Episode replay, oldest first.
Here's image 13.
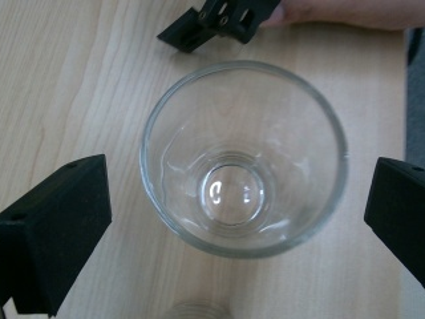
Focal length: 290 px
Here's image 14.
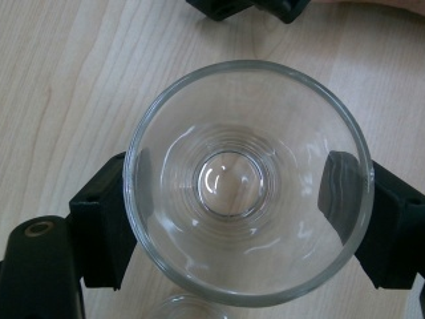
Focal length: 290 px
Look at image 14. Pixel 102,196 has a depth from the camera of 7.2 cm.
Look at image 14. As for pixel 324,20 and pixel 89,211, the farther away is pixel 324,20.
